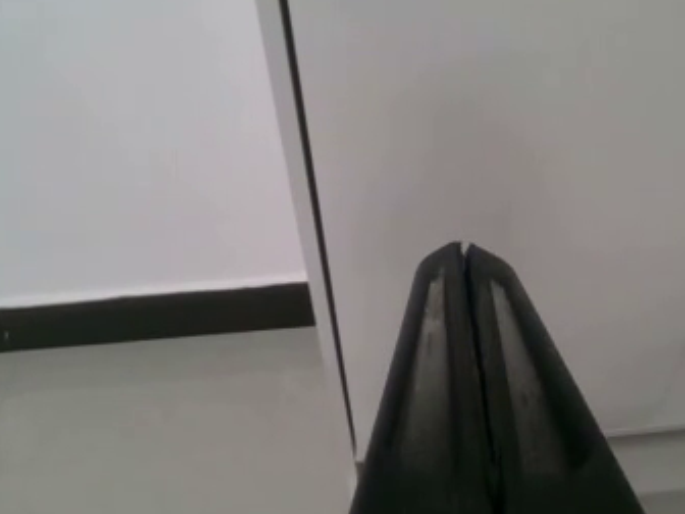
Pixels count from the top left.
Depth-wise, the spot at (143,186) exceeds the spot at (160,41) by 78 millimeters.
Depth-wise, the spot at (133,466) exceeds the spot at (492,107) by 331 millimeters.
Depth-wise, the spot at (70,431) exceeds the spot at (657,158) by 340 millimeters.
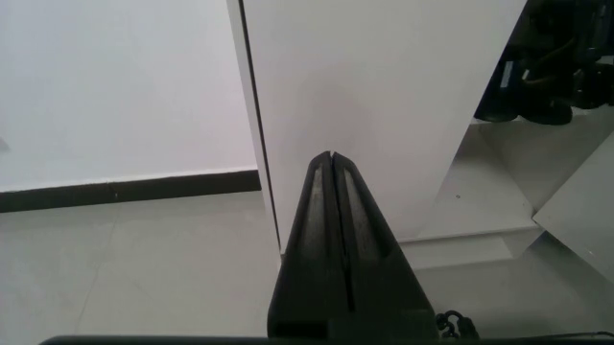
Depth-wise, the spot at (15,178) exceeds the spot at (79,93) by 100 millimeters.
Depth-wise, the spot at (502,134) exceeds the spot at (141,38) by 118 millimeters.
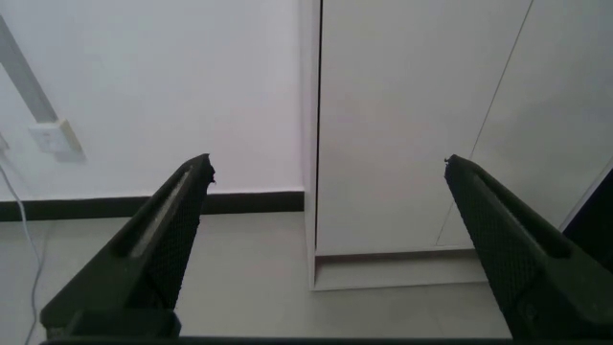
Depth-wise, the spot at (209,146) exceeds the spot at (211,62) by 91 millimeters.
